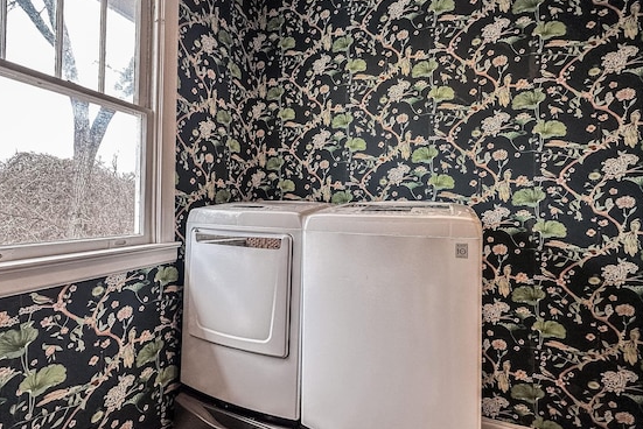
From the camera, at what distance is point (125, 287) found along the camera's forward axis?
136 cm

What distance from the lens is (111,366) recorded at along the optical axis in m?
1.31

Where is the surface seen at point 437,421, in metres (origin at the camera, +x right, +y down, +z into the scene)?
(0.38, 0.68, 1.09)

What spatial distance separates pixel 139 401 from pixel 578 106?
2.36 m

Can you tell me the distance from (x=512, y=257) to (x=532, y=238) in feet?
0.41

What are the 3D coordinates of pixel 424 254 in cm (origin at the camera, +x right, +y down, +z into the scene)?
(35, 14, 112)

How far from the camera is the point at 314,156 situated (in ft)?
6.67

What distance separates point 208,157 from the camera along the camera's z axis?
5.99ft

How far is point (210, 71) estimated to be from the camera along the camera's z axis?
6.01ft

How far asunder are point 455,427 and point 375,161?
1.28 meters

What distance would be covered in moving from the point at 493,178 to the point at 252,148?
144 cm

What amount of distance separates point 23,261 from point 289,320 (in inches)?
35.4

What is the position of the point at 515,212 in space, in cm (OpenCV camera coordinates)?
(94, -1, 161)

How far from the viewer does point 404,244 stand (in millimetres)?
1144

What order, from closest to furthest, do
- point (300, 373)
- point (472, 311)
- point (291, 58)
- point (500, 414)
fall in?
point (472, 311), point (300, 373), point (500, 414), point (291, 58)

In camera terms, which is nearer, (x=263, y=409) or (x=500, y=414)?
(x=263, y=409)

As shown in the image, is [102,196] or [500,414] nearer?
[102,196]

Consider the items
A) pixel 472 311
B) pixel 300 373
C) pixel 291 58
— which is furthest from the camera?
pixel 291 58

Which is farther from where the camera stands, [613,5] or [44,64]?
[613,5]

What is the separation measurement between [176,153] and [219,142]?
0.35 m

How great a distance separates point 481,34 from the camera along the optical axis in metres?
1.66

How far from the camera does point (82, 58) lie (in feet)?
4.15

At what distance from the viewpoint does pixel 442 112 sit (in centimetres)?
173
